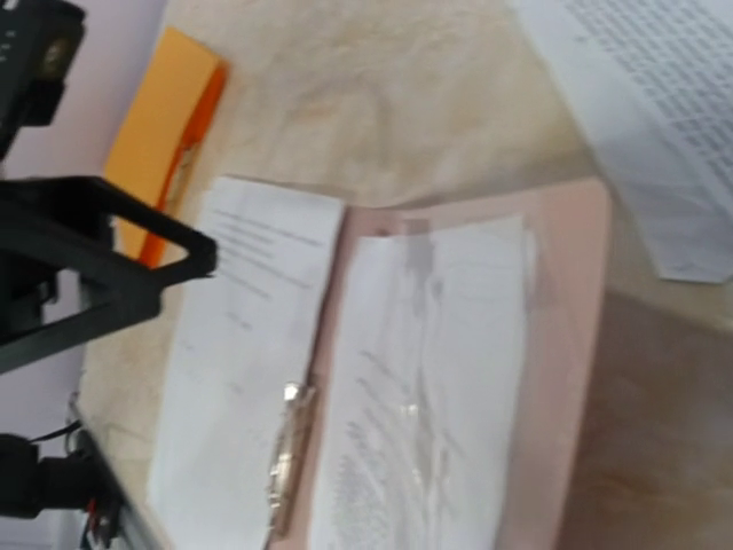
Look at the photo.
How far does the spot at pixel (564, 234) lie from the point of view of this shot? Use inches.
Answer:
8.6 in.
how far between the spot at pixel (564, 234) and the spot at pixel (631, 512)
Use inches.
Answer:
4.1 in.
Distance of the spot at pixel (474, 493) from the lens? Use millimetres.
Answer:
231 mm.
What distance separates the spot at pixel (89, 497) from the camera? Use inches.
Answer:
24.3 in.
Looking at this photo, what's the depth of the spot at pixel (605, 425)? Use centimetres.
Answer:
19.2 cm.
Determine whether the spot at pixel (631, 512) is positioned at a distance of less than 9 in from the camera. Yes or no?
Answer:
Yes.
